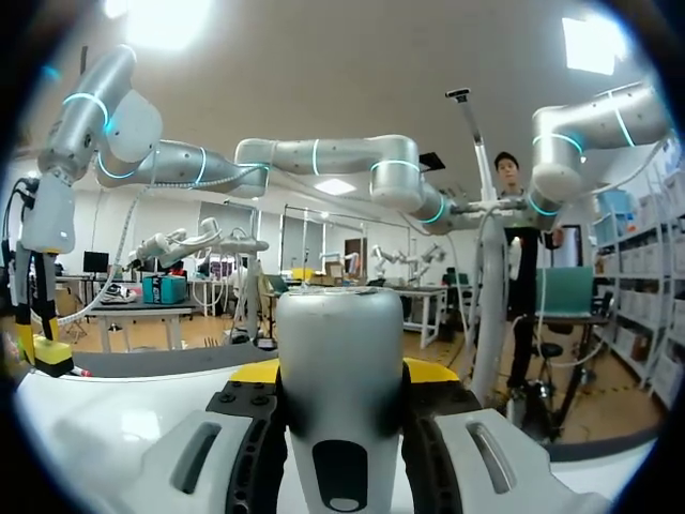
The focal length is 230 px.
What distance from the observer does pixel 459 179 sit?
3.409m

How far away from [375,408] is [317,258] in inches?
196.39

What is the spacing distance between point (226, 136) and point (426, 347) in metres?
3.805

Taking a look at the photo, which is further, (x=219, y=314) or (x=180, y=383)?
(x=219, y=314)

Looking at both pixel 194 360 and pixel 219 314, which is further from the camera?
pixel 219 314

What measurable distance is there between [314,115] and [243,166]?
6.905 feet

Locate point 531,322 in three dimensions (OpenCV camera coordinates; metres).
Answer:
(0.911, 0.284, 0.827)

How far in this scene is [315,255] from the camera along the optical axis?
498.5cm

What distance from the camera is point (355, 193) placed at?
4.478 metres

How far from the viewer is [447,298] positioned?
4.152 m

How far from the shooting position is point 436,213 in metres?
0.660

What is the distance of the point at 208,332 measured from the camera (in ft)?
8.848

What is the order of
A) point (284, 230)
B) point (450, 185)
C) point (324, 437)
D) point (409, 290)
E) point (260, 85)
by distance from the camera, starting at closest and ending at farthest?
point (324, 437), point (260, 85), point (409, 290), point (450, 185), point (284, 230)

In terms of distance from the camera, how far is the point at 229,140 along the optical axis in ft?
7.790

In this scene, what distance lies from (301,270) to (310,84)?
3.686 m

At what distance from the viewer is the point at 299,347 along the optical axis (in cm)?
7.3

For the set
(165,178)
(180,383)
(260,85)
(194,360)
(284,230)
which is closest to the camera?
(180,383)

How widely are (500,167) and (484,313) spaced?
103.1cm

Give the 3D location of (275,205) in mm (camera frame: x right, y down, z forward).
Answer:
(-1599, -1339, 4704)

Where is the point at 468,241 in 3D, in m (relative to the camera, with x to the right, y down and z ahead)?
(2.437, -0.492, 4.127)

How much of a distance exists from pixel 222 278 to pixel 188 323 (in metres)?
1.314

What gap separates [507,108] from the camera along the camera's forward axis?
4.734 feet
